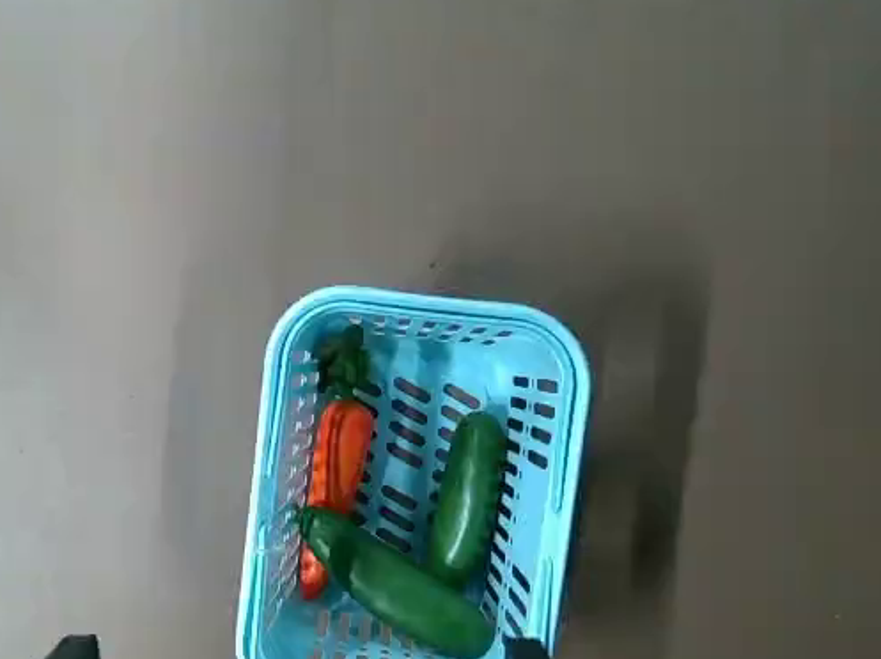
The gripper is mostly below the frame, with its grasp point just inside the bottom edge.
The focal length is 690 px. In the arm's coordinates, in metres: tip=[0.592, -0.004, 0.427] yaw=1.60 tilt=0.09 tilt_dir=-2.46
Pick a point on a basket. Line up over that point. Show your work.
Basket: pixel (422, 309)
Going straight down, the gripper lands at: (362, 450)
Error right in the picture ≈ 0.041 m
Error up in the picture ≈ 0.099 m
Picture right, in the arm's axes = (cos(yaw), sin(yaw)) = (cos(1.60), sin(1.60)) = (-0.029, 1.000)
Picture up, in the arm's axes = (-sin(yaw), cos(yaw)) = (-1.000, -0.029)
Move = error right · picture right + error up · picture up = 0.041 · (-0.029, 1.000) + 0.099 · (-1.000, -0.029) = (-0.100, 0.038) m
Target = tip + move = (0.592, -0.004) + (-0.100, 0.038) = (0.492, 0.034) m
Distance to move = √((-0.100)² + 0.038²) = 0.107 m
Already lined up (within 0.02 m)? 0.107 ≥ 0.02, so no
